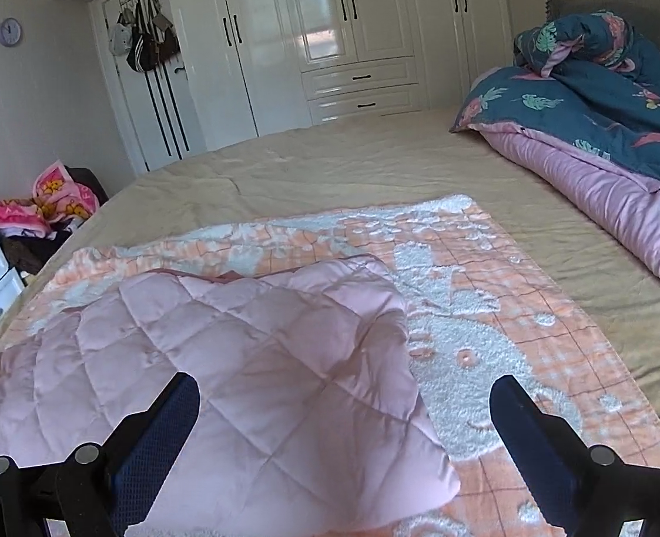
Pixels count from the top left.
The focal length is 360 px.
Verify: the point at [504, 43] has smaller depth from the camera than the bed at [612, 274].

no

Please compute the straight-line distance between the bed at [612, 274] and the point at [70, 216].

2351 mm

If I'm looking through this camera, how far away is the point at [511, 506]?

204 mm

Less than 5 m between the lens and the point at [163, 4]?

yes

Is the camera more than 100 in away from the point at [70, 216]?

no

